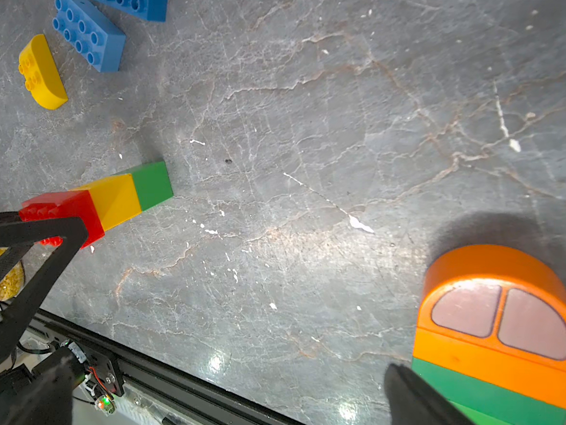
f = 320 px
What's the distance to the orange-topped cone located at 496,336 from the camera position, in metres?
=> 0.177 metres
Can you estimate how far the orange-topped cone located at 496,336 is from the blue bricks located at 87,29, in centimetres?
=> 32.7 centimetres
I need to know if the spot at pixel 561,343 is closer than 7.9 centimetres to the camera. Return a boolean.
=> false
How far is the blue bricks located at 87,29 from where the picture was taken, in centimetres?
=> 23.2 centimetres
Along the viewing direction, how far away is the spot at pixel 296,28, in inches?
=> 7.6 inches
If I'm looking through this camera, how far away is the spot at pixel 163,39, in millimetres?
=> 232 millimetres
